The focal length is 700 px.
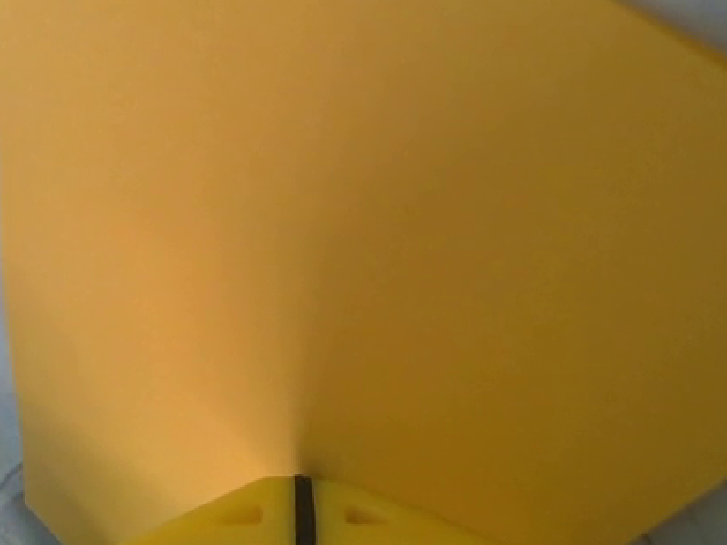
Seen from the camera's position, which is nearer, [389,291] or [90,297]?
[389,291]

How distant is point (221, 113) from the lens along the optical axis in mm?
69

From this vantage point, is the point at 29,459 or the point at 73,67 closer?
the point at 73,67

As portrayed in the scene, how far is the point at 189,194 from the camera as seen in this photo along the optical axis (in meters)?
0.08

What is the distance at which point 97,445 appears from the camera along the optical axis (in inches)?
5.34

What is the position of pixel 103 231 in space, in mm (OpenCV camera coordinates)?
(-36, -6, 94)

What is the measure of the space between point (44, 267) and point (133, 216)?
0.108 ft

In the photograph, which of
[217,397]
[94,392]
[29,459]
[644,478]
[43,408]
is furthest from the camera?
[29,459]

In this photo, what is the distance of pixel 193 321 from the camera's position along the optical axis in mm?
92

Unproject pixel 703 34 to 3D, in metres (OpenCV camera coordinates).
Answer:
(0.020, -0.014, 0.043)

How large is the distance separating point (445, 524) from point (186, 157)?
0.05 meters

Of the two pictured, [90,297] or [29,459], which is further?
[29,459]

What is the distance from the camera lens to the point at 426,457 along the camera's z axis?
0.252ft

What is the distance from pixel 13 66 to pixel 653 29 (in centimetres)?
7.9

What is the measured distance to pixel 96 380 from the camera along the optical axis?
4.75 inches

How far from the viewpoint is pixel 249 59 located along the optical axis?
6.3 cm

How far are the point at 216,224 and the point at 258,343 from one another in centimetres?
1.6

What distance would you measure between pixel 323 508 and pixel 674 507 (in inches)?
1.44

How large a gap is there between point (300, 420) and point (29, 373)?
8.2cm

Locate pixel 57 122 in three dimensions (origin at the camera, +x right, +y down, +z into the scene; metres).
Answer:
(-0.040, -0.020, 0.088)

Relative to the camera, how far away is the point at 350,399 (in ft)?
0.26

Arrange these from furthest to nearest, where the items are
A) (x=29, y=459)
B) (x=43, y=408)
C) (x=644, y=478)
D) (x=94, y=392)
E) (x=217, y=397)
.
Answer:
(x=29, y=459) → (x=43, y=408) → (x=94, y=392) → (x=217, y=397) → (x=644, y=478)

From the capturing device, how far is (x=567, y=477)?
0.218ft
